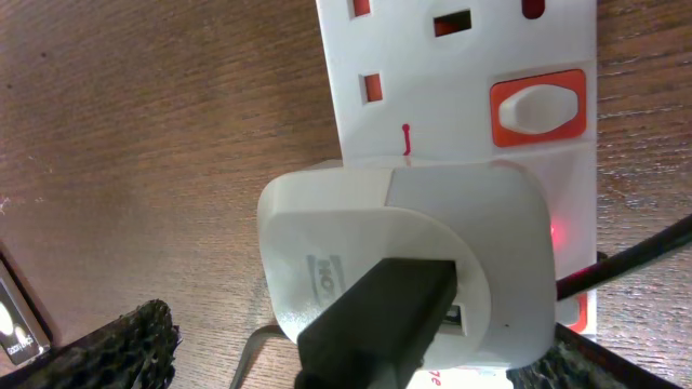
Of the surface at (50, 85) and the surface at (674, 243), which has the smaller depth? surface at (674, 243)
Find which of the surface at (556, 178) and the surface at (483, 284) lies farther from the camera. surface at (556, 178)
Farther one, the surface at (591, 138) or the surface at (42, 267)? surface at (42, 267)
Where along the depth axis is the surface at (36, 311), counting from the camera in millimetres? Digits only. 283
